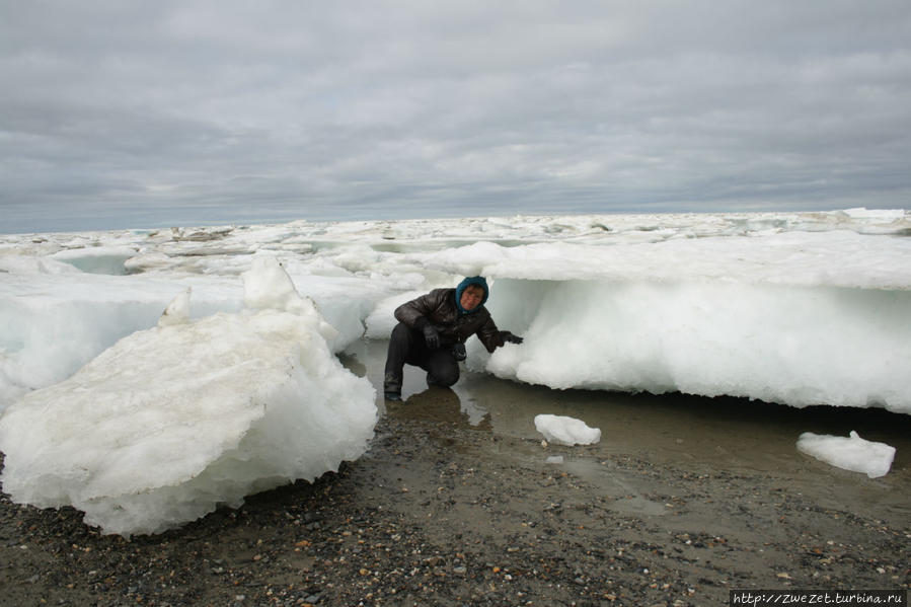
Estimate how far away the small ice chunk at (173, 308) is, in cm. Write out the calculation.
Opposite edges: (190, 286), (159, 326)
Physical size ~ 26.1 cm
Apparent size = sqrt((190 - 159)**2 + (326 - 286)**2) = 51 px
Focal length ~ 550 px
Depth = focal length * physical size / apparent size = 550 * 26.1 / 51 = 281.5 cm
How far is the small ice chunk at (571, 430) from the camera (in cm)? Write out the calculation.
Opposite edges: (534, 423), (601, 436)
Physical size ~ 35.4 cm
Apparent size = sqrt((601 - 534)**2 + (436 - 423)**2) = 68 px
Depth = focal length * physical size / apparent size = 550 * 35.4 / 68 = 286.3 cm
